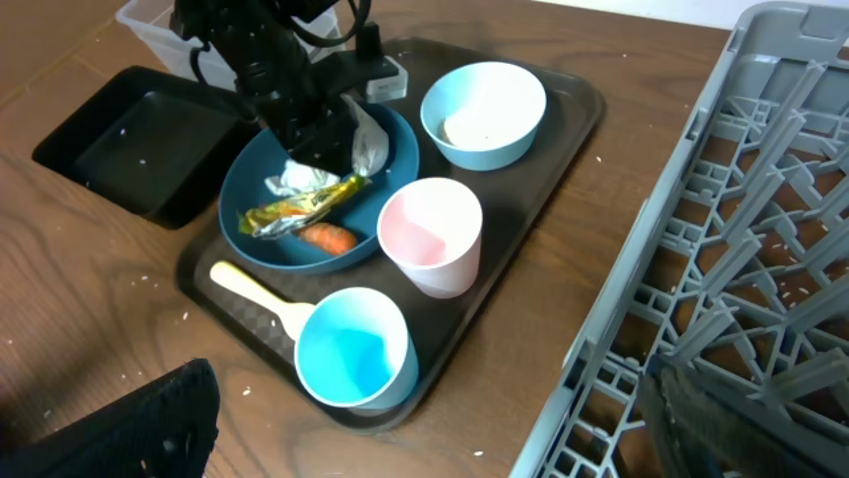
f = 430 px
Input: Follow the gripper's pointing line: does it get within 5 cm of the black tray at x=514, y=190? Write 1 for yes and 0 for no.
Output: 0
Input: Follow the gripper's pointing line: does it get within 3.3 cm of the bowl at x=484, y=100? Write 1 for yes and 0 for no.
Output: 0
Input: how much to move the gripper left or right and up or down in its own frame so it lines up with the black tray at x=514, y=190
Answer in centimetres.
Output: 8.7 cm to the right, 6.0 cm down
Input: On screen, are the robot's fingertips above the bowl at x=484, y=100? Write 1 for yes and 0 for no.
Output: 0
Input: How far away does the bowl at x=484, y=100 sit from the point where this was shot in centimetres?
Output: ~45.6 cm
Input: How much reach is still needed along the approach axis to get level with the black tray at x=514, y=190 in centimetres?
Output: ~32.3 cm
